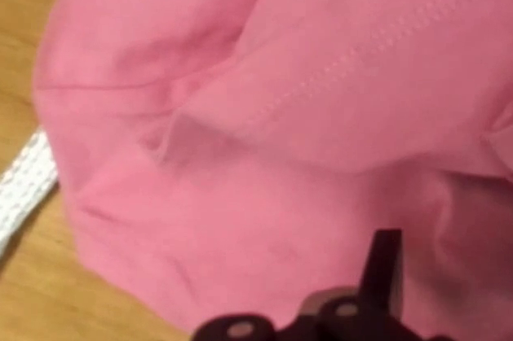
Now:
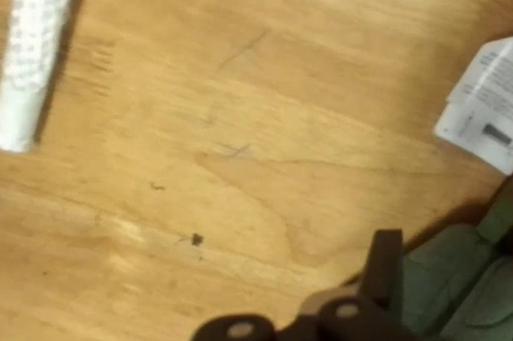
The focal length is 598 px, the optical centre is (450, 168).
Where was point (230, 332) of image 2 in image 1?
on the gripper
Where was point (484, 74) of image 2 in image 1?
out of view
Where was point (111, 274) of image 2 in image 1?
out of view
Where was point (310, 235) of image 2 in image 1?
out of view
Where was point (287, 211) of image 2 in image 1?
out of view
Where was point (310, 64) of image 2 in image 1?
out of view
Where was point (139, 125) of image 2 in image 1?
out of view
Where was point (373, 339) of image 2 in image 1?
on the gripper
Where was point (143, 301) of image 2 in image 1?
out of view
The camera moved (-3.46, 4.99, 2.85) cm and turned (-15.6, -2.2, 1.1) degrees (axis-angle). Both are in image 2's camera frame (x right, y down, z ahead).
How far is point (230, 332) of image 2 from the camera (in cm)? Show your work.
In image 1: it moves with the camera, so can't triangulate
Estimated depth ~ 10.5 cm
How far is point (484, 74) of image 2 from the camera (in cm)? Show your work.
In image 1: out of view, so can't triangulate
Estimated depth ~ 19.7 cm
